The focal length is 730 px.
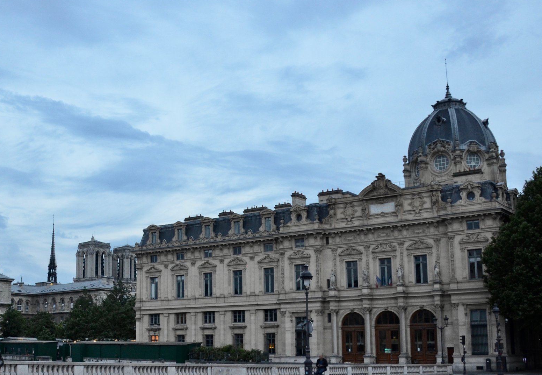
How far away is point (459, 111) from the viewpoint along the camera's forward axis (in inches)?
3189

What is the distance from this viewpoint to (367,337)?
222 ft

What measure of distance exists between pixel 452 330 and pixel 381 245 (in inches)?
392

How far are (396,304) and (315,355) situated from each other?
379 inches

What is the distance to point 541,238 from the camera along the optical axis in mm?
55011

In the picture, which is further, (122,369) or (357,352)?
(357,352)

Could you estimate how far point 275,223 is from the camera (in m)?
75.0

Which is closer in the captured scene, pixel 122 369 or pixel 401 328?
pixel 122 369

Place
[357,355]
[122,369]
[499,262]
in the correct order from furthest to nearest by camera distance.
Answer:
1. [357,355]
2. [499,262]
3. [122,369]

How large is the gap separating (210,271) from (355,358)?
60.7 feet

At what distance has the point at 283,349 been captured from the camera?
233 ft

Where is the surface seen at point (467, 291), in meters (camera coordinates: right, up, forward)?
(16.65, -8.84, 63.12)

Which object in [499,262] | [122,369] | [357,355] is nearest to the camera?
[122,369]

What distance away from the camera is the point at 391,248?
68.1m

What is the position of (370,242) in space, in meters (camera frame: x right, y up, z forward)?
(9.30, -5.16, 69.21)

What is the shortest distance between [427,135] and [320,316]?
24281 mm

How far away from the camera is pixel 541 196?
187 ft

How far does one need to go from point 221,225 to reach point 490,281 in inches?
1204

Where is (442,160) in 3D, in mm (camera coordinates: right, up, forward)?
(17964, 2790, 78316)

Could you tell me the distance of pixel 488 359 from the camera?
58944 millimetres

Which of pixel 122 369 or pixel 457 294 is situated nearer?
pixel 122 369

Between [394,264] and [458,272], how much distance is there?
6247 mm

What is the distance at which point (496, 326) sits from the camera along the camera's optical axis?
60969 millimetres
